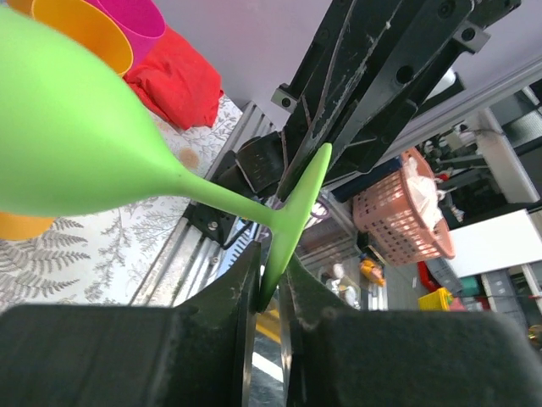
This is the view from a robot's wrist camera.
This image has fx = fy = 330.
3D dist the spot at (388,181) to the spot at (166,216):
62.3 cm
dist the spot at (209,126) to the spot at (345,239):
45.3 cm
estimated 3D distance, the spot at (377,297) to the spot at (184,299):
57.5 cm
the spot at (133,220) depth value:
43.1 cm
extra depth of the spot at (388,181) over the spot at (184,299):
44.6 cm
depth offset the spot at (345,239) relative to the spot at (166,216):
38.5 cm
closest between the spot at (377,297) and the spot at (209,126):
the spot at (209,126)
